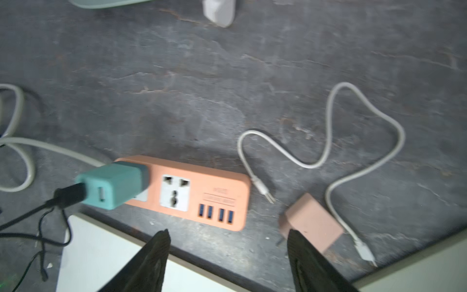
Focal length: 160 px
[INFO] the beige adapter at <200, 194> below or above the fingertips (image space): above
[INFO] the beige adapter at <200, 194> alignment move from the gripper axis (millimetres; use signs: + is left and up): 31, -30
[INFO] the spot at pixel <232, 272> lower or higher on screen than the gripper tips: lower
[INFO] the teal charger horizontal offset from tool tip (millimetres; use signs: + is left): 98
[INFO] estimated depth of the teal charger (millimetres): 140
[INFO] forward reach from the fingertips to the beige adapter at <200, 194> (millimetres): 68
